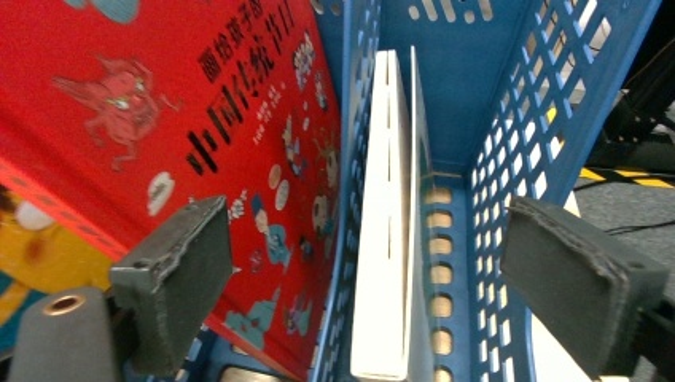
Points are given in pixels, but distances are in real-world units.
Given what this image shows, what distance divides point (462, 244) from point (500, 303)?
84 mm

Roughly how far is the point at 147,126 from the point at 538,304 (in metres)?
0.109

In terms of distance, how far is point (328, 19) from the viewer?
22.0 cm

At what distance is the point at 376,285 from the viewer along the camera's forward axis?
11.2 cm

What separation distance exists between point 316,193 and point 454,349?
0.131m

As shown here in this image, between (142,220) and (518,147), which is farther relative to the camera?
(518,147)

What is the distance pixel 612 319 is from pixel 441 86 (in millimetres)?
208

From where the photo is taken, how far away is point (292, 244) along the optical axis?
0.181 metres

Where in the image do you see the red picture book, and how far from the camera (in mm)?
(159,120), 96 mm

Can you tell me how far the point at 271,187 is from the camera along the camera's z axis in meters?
0.159

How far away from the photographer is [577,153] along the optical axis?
0.388 ft

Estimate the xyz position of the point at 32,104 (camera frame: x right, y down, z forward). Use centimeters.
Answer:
(-5.8, -1.7, 6.6)

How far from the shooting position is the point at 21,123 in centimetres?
6.4

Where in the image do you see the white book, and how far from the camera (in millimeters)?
(386, 222), 128 millimeters

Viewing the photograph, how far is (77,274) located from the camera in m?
0.164

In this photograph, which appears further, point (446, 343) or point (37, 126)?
point (446, 343)

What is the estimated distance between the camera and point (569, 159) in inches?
4.86

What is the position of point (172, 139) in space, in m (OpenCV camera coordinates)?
(-0.048, -0.015, 0.101)

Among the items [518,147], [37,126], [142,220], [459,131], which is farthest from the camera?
[459,131]
